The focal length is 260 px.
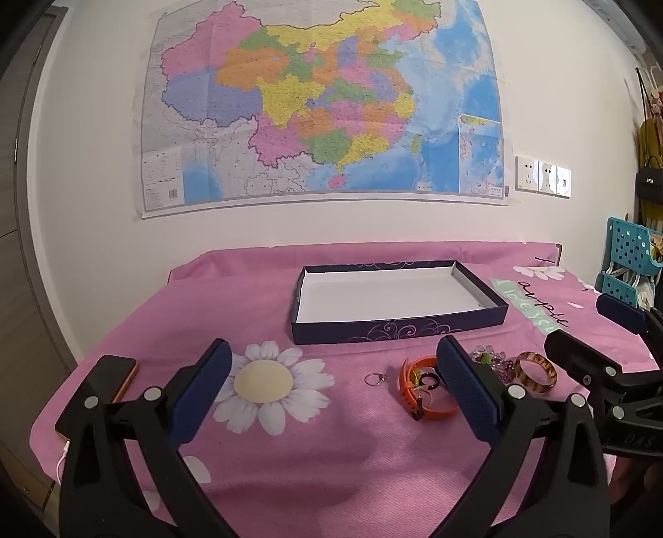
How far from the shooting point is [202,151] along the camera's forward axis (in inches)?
18.66

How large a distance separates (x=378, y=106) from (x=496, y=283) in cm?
42.4

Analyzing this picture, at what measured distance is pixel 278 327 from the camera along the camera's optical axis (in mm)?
335

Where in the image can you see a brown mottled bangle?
(537, 371)

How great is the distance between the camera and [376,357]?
0.27 meters

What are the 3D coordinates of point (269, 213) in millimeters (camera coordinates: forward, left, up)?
(528, 136, 116)

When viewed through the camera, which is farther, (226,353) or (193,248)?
(193,248)

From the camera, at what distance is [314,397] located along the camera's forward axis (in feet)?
0.72

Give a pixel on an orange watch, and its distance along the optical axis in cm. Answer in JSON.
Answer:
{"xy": [409, 392], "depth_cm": 19.8}

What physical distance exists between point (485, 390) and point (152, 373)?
323mm

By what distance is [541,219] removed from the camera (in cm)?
52.9

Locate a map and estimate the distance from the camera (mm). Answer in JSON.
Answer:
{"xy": [323, 104], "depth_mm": 445}

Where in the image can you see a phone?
(104,385)

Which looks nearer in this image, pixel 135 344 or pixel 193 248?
pixel 135 344

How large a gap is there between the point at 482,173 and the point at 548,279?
0.949 feet

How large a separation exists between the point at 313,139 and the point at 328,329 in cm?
38.2

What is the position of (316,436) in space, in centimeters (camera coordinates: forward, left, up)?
(17.6, 1.4, -14.0)

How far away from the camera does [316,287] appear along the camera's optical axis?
44.3 centimetres

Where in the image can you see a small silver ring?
(375, 379)

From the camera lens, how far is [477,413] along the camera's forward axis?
6.6 centimetres

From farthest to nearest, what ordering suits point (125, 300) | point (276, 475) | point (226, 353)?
point (125, 300)
point (276, 475)
point (226, 353)

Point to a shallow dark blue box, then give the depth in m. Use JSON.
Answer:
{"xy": [398, 329], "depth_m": 0.295}

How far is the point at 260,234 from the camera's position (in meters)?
0.54
